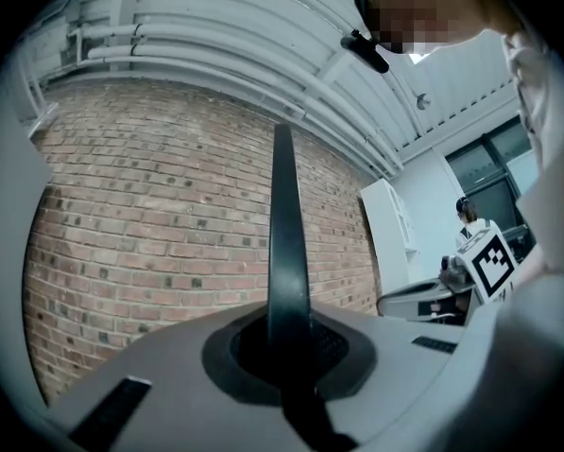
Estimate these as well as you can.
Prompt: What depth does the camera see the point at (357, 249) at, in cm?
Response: 108 centimeters

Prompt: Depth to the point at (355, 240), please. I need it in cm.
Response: 110 centimeters

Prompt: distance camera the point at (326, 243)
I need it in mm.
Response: 900 millimeters

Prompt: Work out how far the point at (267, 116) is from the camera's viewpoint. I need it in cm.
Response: 107 centimeters

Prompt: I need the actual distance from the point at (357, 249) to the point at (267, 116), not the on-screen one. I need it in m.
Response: 1.37 meters

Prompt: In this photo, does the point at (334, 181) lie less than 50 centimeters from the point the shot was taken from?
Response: no

